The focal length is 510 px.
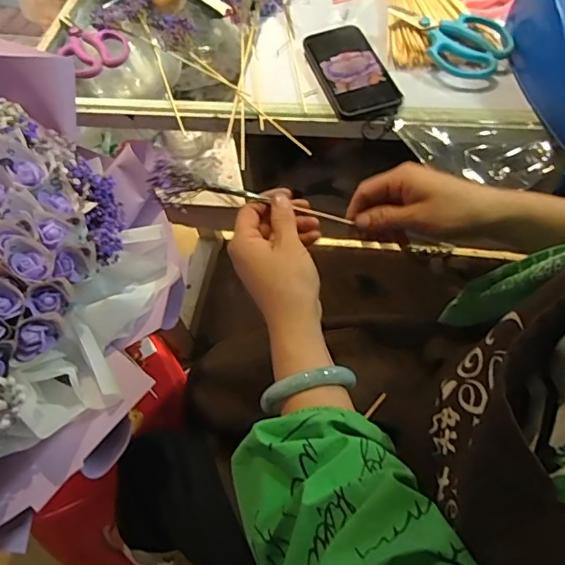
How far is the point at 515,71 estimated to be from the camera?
598mm

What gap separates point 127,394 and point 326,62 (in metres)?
0.44

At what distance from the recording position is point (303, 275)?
373 mm

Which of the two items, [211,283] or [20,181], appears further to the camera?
[211,283]

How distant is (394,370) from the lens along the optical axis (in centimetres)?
44.7

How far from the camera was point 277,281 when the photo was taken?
1.228 ft

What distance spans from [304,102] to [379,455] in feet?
1.43

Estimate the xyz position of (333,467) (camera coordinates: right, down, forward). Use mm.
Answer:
(29, 104, 285)

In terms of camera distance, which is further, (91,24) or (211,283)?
(211,283)

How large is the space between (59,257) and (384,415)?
33.3 cm

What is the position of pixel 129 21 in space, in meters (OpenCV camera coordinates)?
(-0.211, -0.358, 0.699)

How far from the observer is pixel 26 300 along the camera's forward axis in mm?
458

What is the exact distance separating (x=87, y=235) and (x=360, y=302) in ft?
3.12

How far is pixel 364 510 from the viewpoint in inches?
9.91

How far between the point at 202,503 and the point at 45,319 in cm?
24.0

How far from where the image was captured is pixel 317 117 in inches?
23.11

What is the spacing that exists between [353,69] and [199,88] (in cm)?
28.6

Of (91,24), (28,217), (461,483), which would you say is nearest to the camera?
(461,483)

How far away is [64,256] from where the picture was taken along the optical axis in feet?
1.61

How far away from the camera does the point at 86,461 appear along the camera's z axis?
1.481 feet

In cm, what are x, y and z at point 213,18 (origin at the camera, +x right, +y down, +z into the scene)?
(-10.1, -38.6, 74.3)

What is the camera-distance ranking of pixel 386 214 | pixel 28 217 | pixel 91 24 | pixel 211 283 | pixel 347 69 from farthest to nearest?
pixel 211 283 → pixel 91 24 → pixel 347 69 → pixel 28 217 → pixel 386 214

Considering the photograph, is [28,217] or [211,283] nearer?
[28,217]
